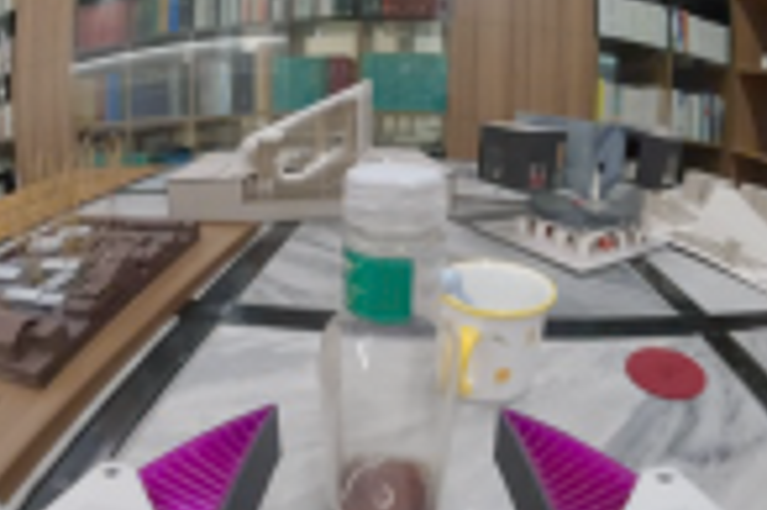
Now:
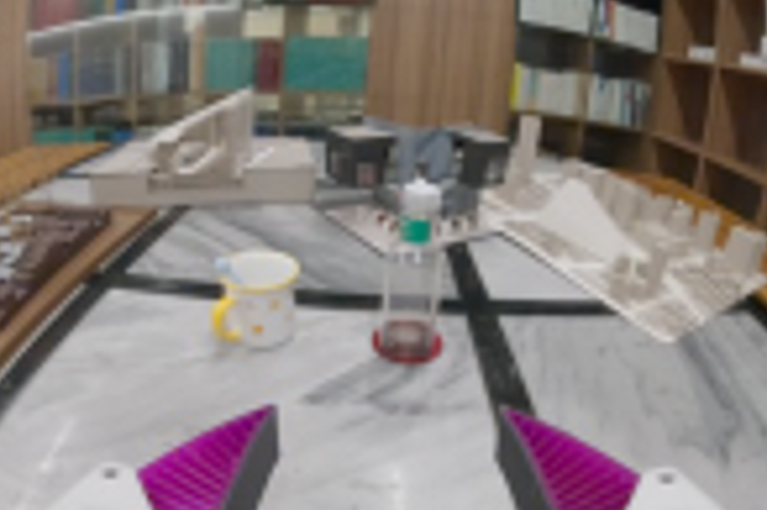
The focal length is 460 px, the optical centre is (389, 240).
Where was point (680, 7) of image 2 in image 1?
[746, 17]
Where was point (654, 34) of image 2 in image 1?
[725, 45]
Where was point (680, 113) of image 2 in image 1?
[754, 126]
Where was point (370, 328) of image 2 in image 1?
[617, 360]
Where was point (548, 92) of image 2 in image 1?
[632, 108]
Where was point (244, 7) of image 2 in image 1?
[313, 23]
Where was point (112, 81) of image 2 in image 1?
[168, 102]
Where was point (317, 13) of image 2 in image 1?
[384, 31]
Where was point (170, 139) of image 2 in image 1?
[271, 138]
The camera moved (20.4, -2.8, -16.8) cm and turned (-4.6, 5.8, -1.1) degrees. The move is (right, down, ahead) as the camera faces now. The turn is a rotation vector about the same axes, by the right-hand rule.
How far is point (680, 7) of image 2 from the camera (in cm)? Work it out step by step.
Match in image 1: (746, 17)
Lens distortion: too large to triangulate
Depth by eye ~ 204.6 cm
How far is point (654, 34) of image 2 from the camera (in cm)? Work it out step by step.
Match in image 1: (725, 45)
Lens distortion: too large to triangulate
Depth by eye ~ 218.7 cm
